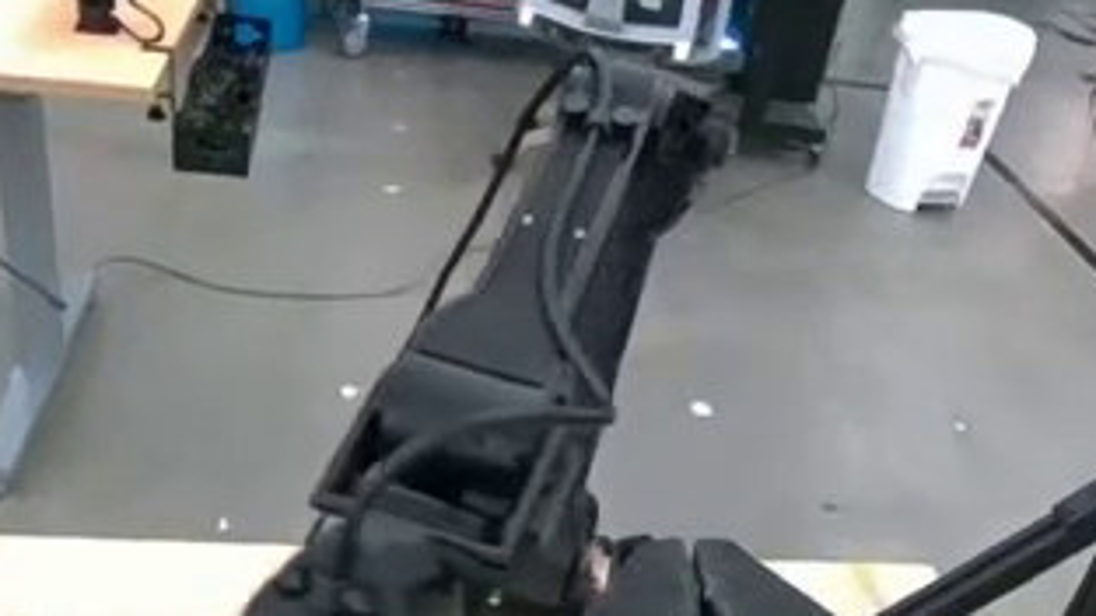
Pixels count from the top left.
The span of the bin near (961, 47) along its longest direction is sixty-three centimetres.
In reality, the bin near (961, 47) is thirty-five centimetres wide.
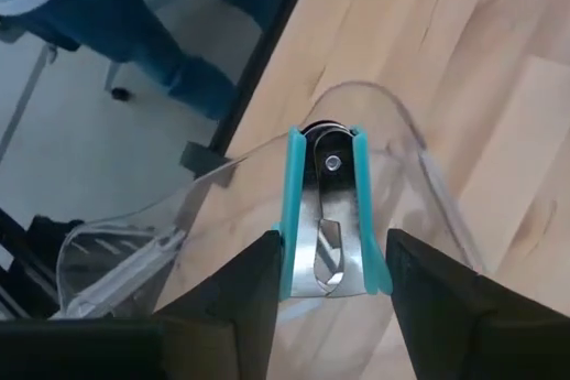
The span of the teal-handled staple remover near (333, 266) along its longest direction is five centimetres.
